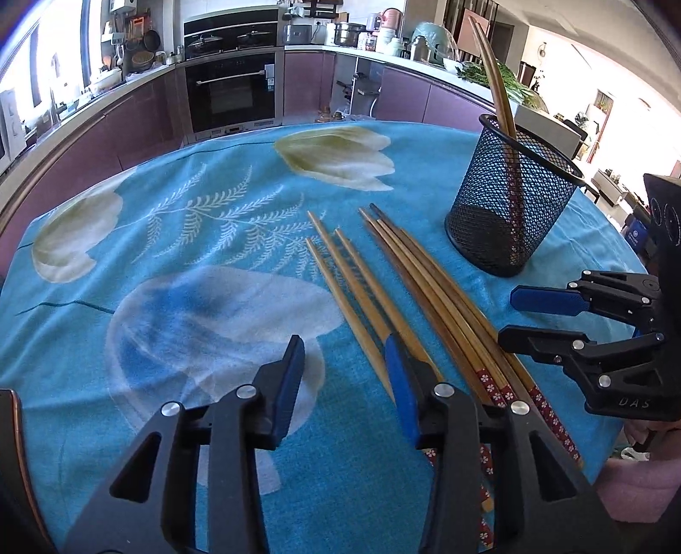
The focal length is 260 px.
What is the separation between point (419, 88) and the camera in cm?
88.3

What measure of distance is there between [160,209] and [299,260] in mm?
133

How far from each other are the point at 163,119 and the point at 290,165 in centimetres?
186.7

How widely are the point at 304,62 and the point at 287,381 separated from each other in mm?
2404

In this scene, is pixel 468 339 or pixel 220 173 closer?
pixel 468 339

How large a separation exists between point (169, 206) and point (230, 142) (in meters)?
0.10

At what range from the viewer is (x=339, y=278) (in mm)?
159

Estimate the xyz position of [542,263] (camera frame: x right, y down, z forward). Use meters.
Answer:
(0.185, -0.012, 0.192)

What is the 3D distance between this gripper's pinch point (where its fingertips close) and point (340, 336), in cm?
0.6

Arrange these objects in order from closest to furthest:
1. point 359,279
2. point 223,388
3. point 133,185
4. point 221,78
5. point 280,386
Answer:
point 280,386 → point 223,388 → point 359,279 → point 133,185 → point 221,78

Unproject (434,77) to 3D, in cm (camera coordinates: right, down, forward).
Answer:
(36.0, -78.0, 76.7)

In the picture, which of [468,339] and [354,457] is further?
[468,339]

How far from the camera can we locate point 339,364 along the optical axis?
0.13 meters

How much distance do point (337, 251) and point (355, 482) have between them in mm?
137

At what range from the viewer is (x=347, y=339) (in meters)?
0.14

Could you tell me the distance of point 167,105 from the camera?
130.9 centimetres

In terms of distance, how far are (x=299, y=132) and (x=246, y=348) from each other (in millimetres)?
237

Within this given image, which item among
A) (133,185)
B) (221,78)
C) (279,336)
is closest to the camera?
(279,336)

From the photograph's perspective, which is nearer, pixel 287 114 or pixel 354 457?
pixel 354 457

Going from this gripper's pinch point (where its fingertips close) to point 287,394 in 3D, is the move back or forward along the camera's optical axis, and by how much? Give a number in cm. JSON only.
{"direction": "back", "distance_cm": 4.8}

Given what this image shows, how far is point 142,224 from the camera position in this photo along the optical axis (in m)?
0.17

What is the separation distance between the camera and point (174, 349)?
0.382 ft

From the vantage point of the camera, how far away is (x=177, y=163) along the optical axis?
0.20m

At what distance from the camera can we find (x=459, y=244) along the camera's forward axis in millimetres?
185

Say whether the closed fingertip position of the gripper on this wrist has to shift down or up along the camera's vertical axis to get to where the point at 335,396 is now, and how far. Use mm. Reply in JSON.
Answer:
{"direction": "down", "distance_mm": 22}

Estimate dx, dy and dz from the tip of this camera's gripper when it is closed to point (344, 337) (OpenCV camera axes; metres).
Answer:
(0.001, -0.002, 0.005)

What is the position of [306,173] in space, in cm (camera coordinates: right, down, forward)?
(-3.4, -9.5, 22.9)
